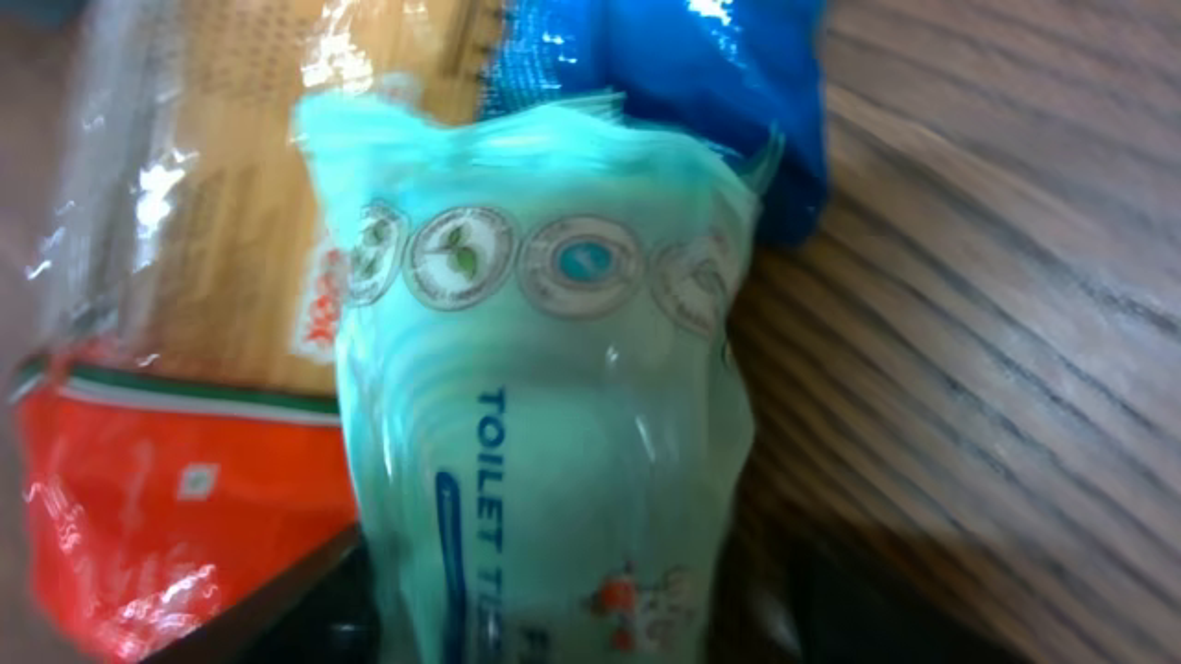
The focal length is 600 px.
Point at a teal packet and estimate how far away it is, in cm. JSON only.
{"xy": [543, 229], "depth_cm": 7.2}
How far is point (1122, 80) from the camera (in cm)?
8.6
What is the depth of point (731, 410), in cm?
7.6
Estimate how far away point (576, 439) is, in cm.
6.8
